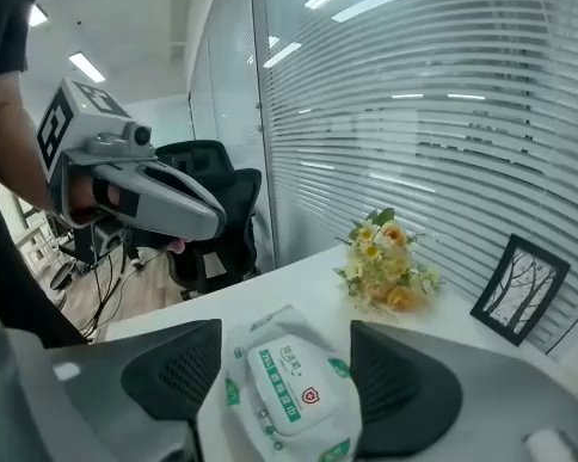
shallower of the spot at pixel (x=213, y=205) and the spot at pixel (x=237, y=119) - the spot at pixel (x=213, y=205)
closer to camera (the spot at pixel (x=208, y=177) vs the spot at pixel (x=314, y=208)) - the spot at pixel (x=208, y=177)
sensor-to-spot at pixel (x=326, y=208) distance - 64.4 cm
